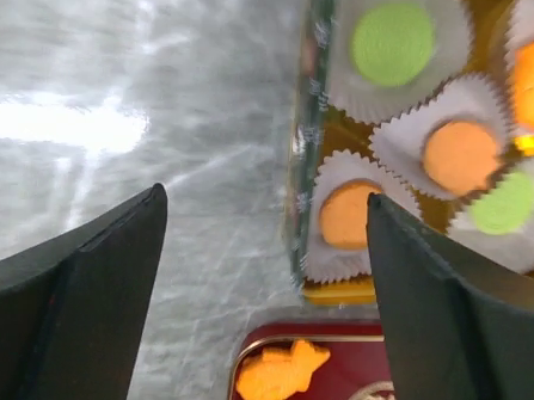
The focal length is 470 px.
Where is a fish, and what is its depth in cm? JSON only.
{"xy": [278, 374], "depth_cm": 30.2}
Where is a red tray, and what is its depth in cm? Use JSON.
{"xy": [350, 395], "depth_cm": 33.9}
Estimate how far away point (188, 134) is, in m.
0.256
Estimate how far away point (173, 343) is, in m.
0.303
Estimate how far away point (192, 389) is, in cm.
31.9
